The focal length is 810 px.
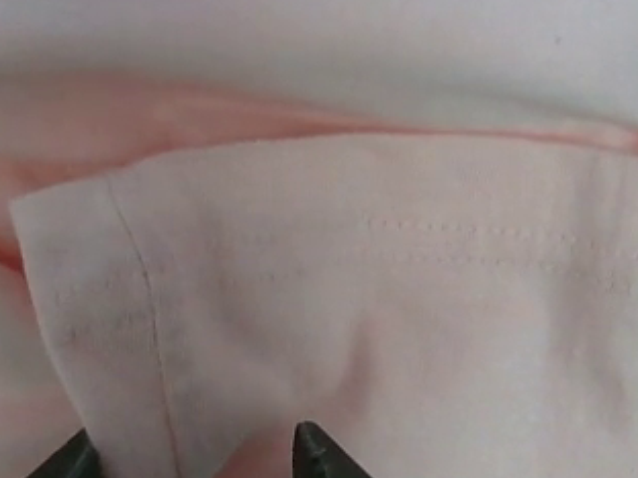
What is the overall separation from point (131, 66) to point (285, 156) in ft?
0.108

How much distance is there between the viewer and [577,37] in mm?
153

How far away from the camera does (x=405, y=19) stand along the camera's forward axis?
146 mm

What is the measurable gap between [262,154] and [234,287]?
25 millimetres

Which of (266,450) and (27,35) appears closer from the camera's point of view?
(27,35)

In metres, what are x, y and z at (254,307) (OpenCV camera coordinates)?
(-0.013, 0.013, 0.155)

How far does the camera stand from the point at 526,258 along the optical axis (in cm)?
16.3

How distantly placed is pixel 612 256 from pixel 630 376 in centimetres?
2.6

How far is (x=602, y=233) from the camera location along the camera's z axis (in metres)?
0.163

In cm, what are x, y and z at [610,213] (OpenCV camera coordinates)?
(5.5, -0.4, 16.2)

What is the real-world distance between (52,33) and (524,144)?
0.289 feet

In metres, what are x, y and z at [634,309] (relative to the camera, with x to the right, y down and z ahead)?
(0.061, 0.014, 0.165)

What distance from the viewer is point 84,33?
13.3cm

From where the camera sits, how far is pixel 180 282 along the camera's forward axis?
0.149 meters

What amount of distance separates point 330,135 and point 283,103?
0.011 metres

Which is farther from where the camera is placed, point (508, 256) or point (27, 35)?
point (508, 256)

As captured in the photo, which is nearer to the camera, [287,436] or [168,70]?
[168,70]

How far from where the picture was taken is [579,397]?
16.9 cm

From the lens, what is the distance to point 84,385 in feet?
0.464

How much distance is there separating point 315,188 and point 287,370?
3.6 cm

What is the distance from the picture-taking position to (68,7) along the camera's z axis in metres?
0.132
